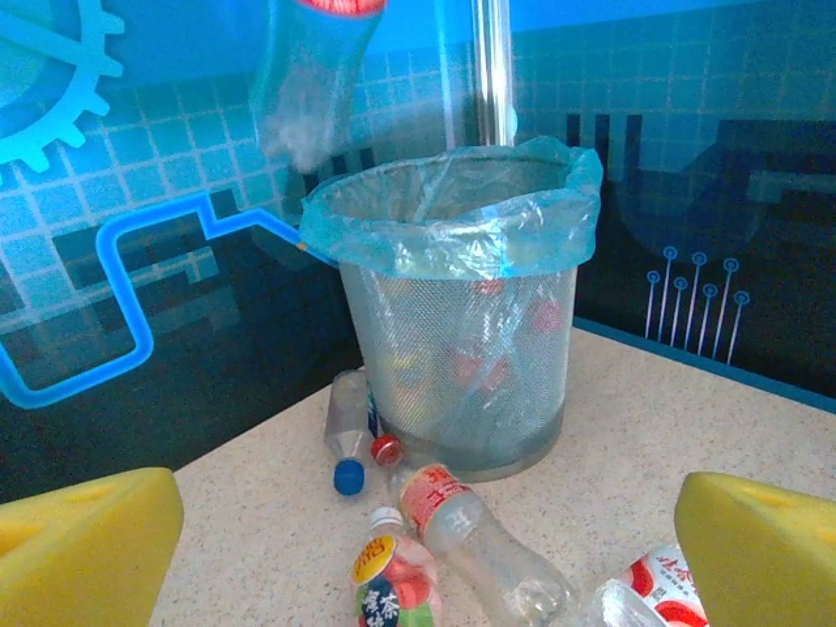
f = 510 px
Q1. Which lateral direction in the image, right or left, should the pink-labelled bottle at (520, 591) be shifted to align with the gripper?
(A) left (B) right
A1. A

Q2. To reach the pink-labelled bottle in this image, which way should the red-and-white label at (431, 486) go vertically?
(A) down (B) up
A2. A

